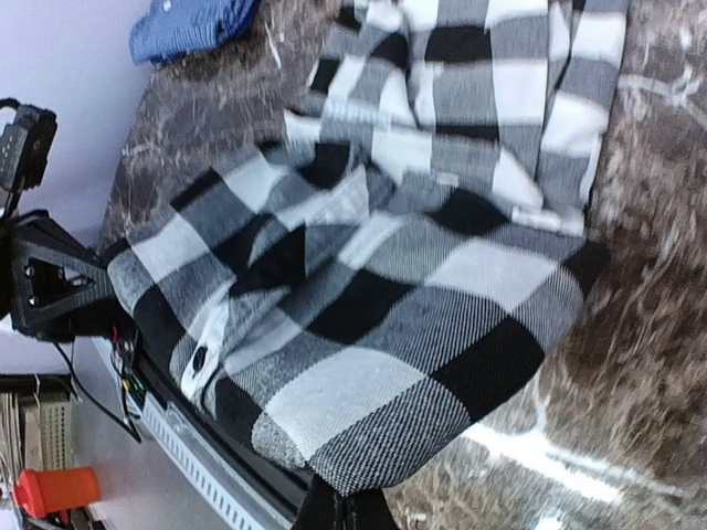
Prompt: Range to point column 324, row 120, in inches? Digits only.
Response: 10.1

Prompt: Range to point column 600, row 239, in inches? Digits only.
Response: 6.8

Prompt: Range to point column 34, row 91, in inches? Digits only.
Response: 17.1

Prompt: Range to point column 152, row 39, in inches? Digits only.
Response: 16.5

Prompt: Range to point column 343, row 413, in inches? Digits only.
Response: 3.7

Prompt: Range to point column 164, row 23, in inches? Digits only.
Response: 15.8

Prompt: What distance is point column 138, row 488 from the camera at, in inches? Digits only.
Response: 16.6

